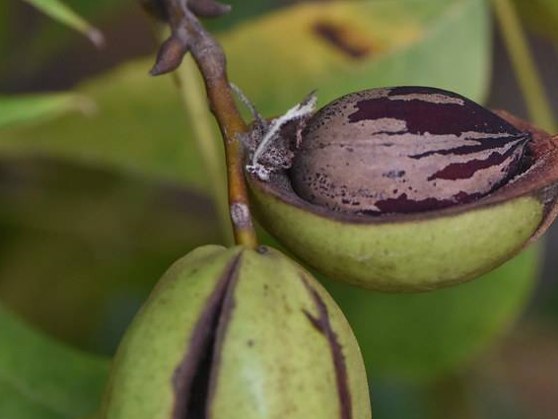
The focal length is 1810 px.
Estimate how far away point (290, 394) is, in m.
0.23
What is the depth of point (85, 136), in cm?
32.6
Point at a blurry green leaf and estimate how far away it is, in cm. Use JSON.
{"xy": [273, 76], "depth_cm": 31.2}
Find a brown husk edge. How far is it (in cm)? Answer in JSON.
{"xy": [526, 183], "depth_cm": 24.1}
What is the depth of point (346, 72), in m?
0.32
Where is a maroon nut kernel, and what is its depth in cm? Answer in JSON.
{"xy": [405, 152], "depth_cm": 24.0}
